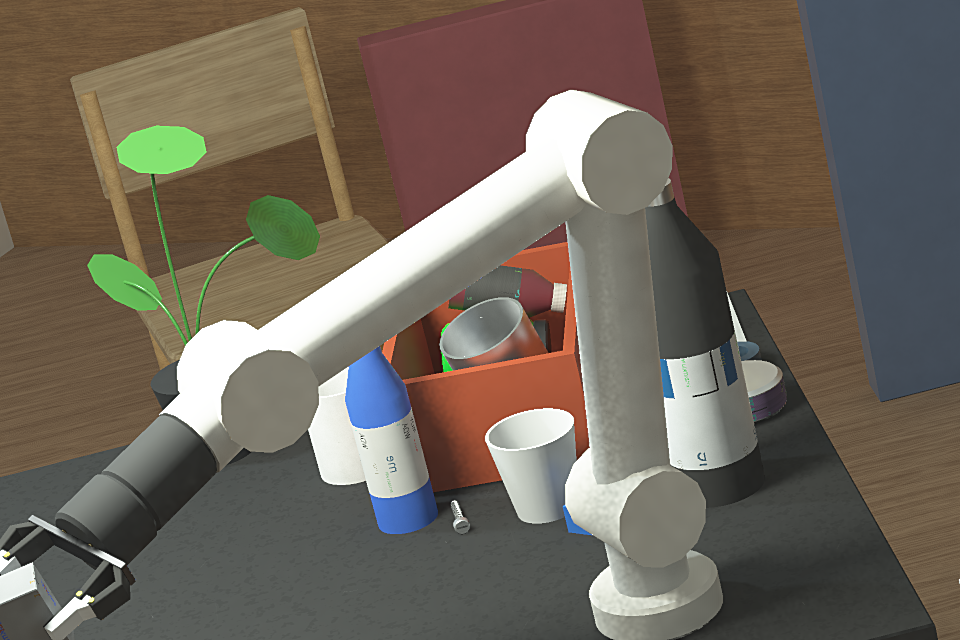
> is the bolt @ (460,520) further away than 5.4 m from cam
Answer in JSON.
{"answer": false}
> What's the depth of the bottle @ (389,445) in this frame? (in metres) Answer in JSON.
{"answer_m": 2.71}
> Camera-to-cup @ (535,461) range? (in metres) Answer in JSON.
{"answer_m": 2.67}
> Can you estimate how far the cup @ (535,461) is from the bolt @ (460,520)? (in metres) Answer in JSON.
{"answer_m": 0.10}
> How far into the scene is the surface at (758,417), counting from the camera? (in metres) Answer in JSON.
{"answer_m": 2.79}
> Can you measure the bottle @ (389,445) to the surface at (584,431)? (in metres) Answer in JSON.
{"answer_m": 0.20}
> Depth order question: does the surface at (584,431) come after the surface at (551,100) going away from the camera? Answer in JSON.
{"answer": true}
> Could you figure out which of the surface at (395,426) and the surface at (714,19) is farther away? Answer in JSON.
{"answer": "surface at (714,19)"}
